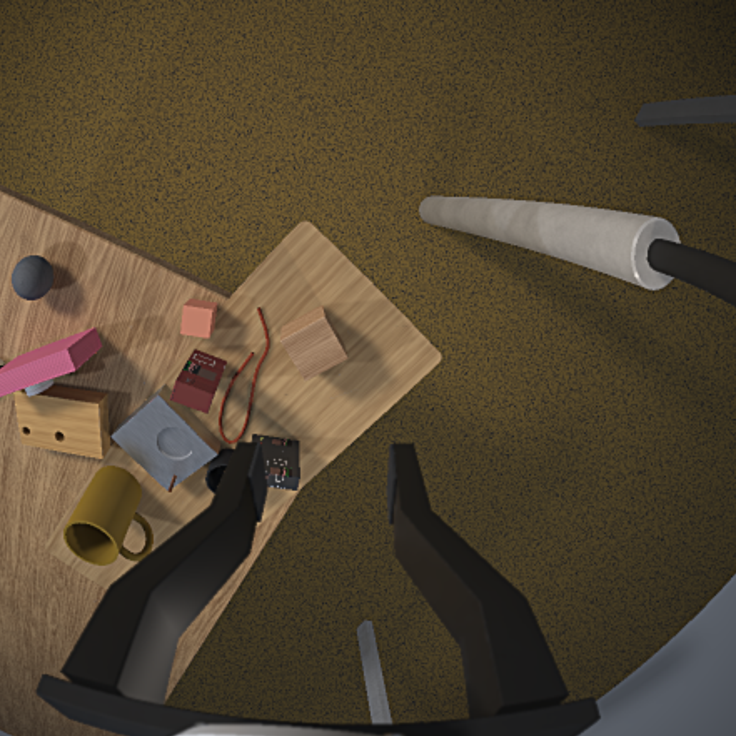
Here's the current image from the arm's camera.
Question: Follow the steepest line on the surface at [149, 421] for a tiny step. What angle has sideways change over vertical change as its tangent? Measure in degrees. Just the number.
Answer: 90

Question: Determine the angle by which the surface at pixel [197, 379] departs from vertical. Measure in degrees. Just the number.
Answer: 1

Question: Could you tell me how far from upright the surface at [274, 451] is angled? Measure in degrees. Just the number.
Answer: 0

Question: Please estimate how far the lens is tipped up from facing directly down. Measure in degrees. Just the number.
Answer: 23

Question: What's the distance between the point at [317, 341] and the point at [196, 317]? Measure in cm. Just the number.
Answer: 11.7

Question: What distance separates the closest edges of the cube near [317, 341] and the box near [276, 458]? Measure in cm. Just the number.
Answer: 9.1

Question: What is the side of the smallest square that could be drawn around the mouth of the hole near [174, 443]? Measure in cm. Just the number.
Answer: 4.1

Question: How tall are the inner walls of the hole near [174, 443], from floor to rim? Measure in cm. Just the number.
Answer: 0.5

